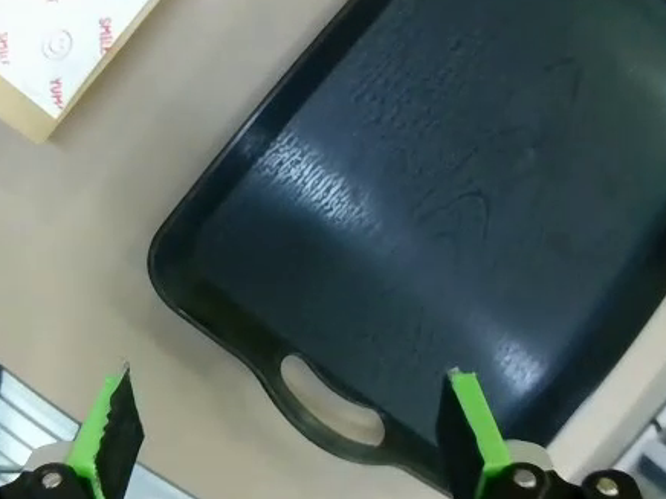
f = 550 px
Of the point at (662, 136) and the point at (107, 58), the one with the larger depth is the point at (662, 136).
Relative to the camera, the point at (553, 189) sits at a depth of 334 mm.
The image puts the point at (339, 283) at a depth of 318 mm.
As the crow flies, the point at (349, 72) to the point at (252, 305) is 141 mm.
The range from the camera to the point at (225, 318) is 300 mm.
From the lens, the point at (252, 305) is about 311 mm away.
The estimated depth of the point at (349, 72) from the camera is 292 mm.
